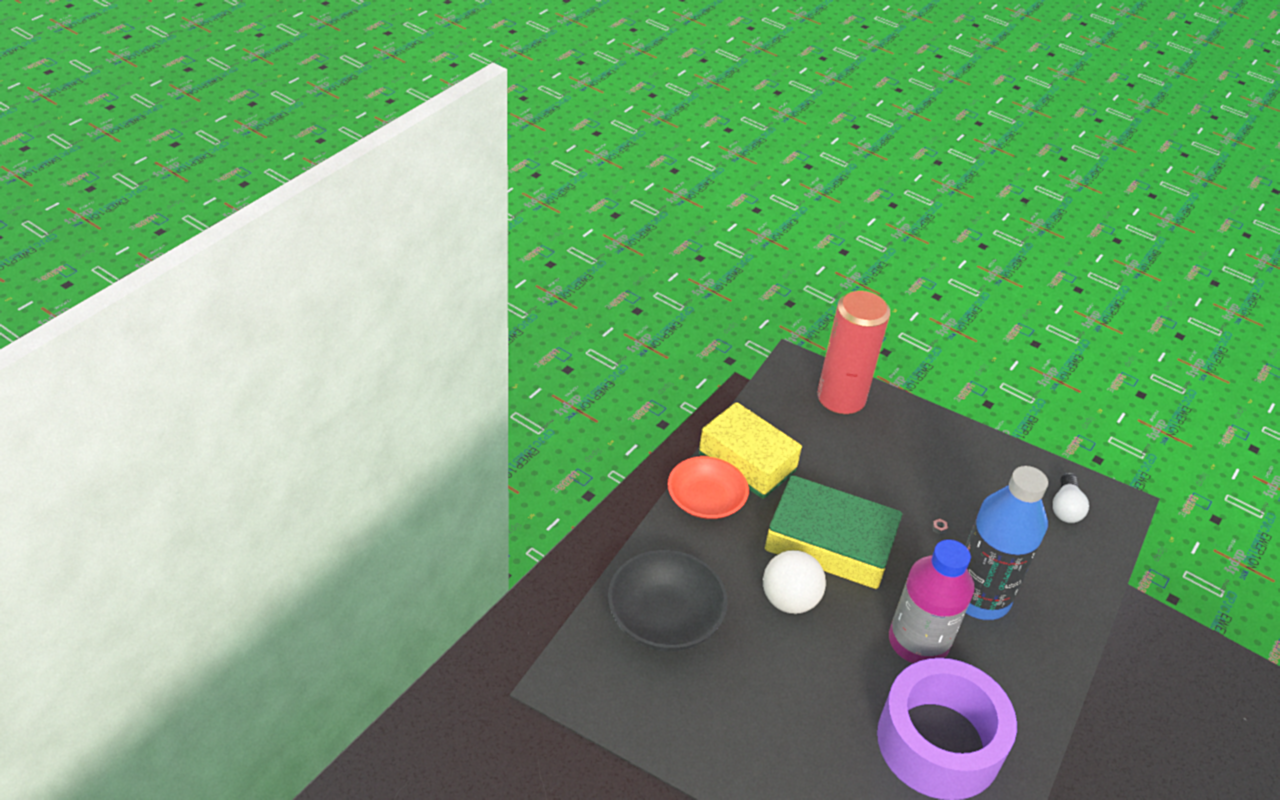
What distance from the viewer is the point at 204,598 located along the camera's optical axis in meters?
1.387

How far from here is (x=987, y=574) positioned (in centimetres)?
115.8

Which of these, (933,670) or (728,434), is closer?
(933,670)

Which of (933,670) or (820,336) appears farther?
(820,336)

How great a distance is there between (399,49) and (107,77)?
0.704 meters

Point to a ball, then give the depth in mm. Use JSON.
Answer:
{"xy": [794, 582], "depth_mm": 1152}

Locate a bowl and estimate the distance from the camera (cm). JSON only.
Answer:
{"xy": [708, 487], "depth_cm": 128.6}

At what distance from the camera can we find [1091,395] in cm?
254.9

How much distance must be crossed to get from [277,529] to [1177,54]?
3.039m

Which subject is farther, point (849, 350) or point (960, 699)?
point (849, 350)

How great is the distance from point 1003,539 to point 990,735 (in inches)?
6.57

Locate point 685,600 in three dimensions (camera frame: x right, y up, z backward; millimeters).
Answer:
(42, -185, -1186)

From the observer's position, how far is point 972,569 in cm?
117.0

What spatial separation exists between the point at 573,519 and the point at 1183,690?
4.038 feet

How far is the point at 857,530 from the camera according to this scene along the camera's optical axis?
1.218 meters

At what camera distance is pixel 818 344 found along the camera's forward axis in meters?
2.599

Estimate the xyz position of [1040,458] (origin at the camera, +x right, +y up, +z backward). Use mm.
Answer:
(421, -62, -1353)

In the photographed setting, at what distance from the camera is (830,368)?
1.345m

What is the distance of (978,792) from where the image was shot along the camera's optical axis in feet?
3.514
